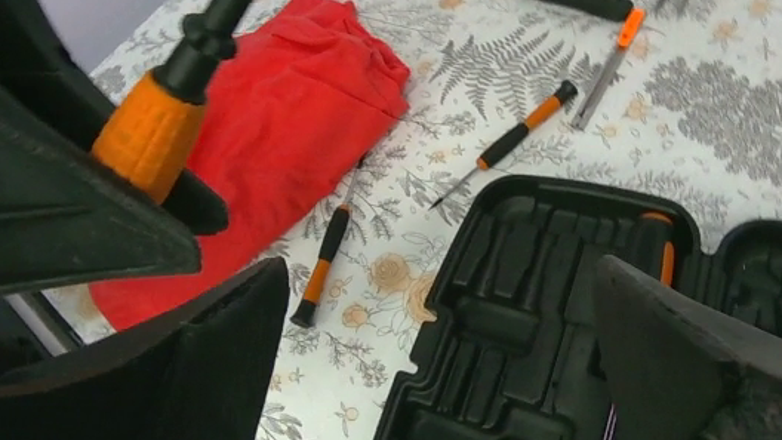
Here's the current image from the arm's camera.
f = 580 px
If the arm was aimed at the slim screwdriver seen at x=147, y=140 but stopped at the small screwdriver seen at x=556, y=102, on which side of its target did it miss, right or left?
Right.
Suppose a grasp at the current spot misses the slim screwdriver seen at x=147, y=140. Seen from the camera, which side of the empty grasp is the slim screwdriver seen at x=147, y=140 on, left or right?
Left.
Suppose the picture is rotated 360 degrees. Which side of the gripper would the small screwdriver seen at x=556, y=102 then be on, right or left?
Right.
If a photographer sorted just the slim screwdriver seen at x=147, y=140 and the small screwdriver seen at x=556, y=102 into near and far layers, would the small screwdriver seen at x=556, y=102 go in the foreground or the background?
The background.
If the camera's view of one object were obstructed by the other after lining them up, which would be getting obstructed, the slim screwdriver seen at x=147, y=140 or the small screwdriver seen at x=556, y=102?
The small screwdriver.
